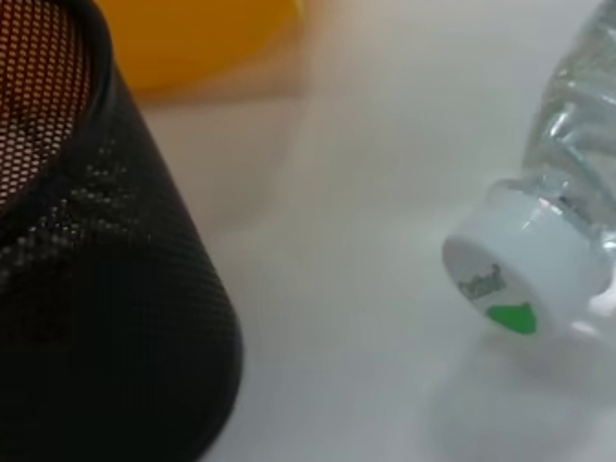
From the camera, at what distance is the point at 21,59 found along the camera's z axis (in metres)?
0.25

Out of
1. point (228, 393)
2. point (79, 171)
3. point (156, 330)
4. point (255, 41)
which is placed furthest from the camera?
point (255, 41)

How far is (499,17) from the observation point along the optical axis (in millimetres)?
335

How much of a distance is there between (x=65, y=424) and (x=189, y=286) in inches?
1.54

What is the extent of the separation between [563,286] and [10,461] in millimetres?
122

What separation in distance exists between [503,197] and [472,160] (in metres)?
0.07

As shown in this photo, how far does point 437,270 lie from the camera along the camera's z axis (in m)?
0.28

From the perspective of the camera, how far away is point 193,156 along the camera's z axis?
32.8 cm

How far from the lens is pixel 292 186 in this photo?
0.31m

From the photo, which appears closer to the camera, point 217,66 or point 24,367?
point 24,367

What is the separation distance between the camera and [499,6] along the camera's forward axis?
1.110ft

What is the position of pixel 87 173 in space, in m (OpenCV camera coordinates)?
(-0.039, -0.010, 0.199)

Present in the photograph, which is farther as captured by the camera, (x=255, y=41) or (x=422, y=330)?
(x=255, y=41)

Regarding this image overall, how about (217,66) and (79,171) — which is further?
(217,66)

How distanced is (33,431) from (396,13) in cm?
18.0

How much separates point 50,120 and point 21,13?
0.03 meters

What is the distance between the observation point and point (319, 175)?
31.3 centimetres

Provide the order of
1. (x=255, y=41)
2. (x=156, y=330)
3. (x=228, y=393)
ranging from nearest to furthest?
(x=156, y=330) → (x=228, y=393) → (x=255, y=41)

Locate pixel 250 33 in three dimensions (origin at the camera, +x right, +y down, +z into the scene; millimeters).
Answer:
(-17, -57, 323)

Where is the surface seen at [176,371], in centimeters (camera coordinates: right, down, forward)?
(-2.9, 3.1, 24.6)

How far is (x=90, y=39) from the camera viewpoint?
0.21 metres

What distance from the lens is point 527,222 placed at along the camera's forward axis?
0.23 m
